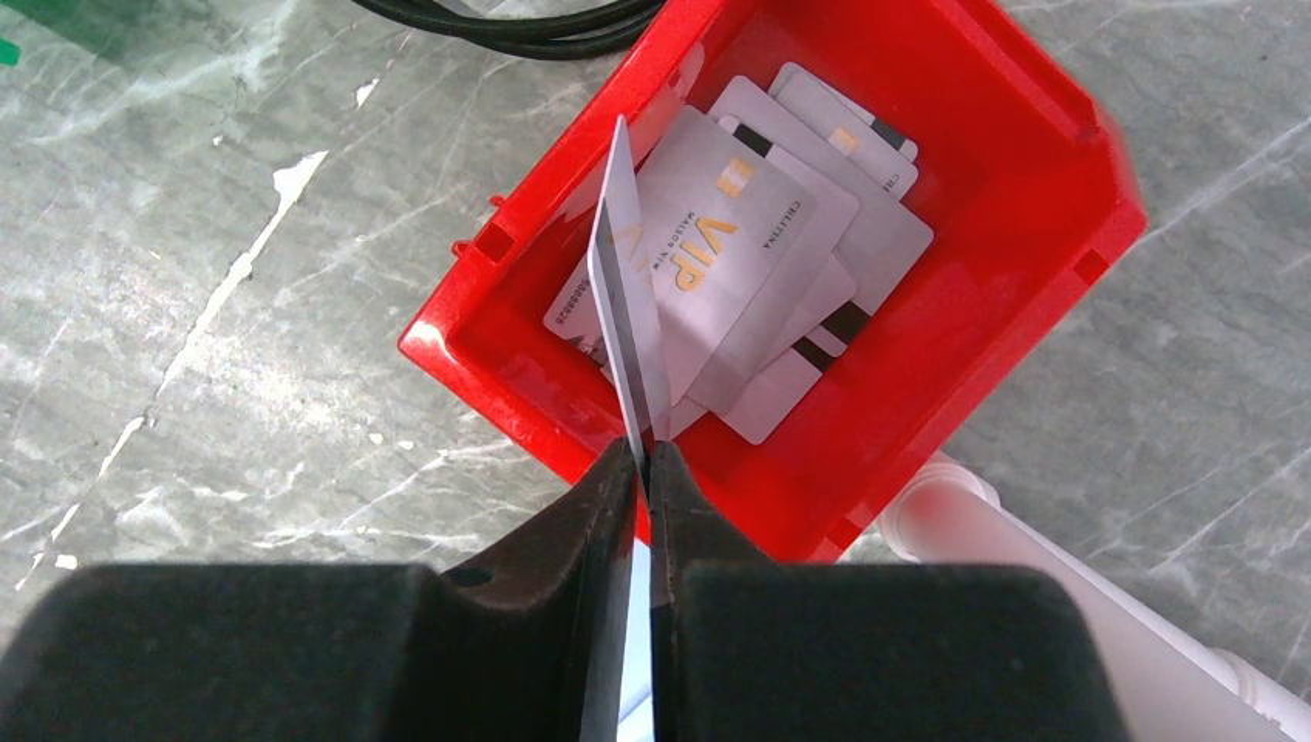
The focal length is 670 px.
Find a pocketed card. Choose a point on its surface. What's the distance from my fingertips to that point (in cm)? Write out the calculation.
Where the fingertips would meet: pixel (641, 452), depth ≈ 14.9 cm
Pocketed card: pixel (812, 104), depth ≈ 21.8 cm
Ahead = object depth - fingertip depth = 21.8 - 14.9 = 6.9 cm
Right of the fingertips ≈ 5.3 cm
Down from the fingertips ≈ -10.5 cm
Distance = sqrt(ahead^2 + right^2 + down^2) = sqrt(6.9^2 + 5.3^2 + (-10.5)^2) = 13.6 cm
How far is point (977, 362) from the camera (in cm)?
16.5
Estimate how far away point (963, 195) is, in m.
0.225
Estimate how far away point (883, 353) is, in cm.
21.3
